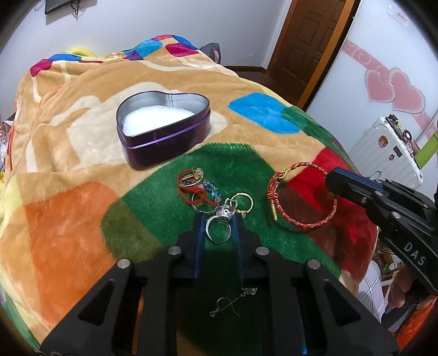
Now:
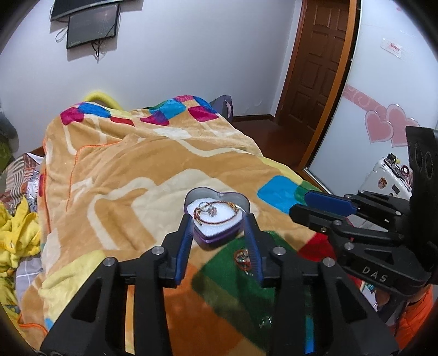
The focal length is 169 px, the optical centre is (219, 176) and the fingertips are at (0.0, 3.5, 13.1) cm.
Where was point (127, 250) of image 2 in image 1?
[43, 172]
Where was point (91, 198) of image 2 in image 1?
[34, 130]
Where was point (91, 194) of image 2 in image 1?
[36, 126]
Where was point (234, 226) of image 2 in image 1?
[182, 132]
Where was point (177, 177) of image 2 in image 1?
[127, 91]
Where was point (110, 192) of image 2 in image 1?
[53, 119]
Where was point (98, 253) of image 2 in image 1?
[14, 178]
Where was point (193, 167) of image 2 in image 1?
[148, 80]
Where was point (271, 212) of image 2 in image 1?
[245, 125]
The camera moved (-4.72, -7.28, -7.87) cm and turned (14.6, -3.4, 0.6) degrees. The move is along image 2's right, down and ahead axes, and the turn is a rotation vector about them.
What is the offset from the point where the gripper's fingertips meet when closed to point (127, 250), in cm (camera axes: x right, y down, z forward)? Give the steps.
Same point in image 1: (43, 172)
Lens distortion: too large to triangulate
Depth ≈ 17.8 cm
Right of the camera ≈ -11.8 cm
Down from the camera ≈ 9.4 cm
From the fingertips = (right, down, depth) − fingertips = (-11.8, 9.4, 17.8) − (0.0, 3.5, 13.1) = (-11.8, 5.9, 4.7) cm
Between the fingers? no
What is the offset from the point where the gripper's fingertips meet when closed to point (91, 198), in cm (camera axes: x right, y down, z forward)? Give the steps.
Same point in image 1: (34, 130)
Lens distortion: too large to triangulate
Depth ≈ 23.6 cm
Right of the camera ≈ -23.1 cm
Down from the camera ≈ 3.9 cm
From the fingertips = (right, down, depth) − fingertips = (-23.1, 3.9, 23.6) − (0.0, 3.5, 13.1) = (-23.1, 0.4, 10.5) cm
Between the fingers? no
